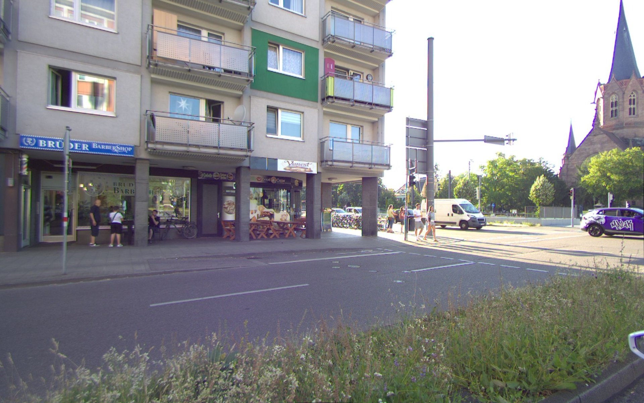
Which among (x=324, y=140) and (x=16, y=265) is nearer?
(x=16, y=265)

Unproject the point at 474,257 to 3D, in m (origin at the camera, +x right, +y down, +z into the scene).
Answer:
(4.70, 1.59, 10.33)

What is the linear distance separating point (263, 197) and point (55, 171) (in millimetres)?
12501

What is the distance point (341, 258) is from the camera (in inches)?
401

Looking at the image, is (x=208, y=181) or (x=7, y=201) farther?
(x=208, y=181)

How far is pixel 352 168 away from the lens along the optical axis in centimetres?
1682

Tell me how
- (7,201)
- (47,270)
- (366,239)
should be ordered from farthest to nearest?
(366,239) > (7,201) > (47,270)

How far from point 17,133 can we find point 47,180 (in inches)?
148

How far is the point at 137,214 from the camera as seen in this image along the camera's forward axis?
1198 centimetres

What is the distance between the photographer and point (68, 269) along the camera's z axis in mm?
7730

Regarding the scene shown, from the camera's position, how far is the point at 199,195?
15614 mm

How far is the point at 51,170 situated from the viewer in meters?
13.3

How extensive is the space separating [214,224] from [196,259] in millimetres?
6526

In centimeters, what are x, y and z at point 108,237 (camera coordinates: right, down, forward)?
(-774, 117, 1183)

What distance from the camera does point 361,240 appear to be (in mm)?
14897

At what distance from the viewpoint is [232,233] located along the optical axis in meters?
15.0

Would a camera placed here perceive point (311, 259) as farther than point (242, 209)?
No

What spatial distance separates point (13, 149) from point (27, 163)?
2.35m

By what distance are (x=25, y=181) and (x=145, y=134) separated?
4.67m

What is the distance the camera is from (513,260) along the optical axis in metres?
9.54

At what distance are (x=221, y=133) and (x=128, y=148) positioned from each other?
317 centimetres

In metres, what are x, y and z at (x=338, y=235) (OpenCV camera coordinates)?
(0.68, 1.48, 16.39)

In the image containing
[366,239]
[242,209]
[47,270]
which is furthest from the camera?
[366,239]
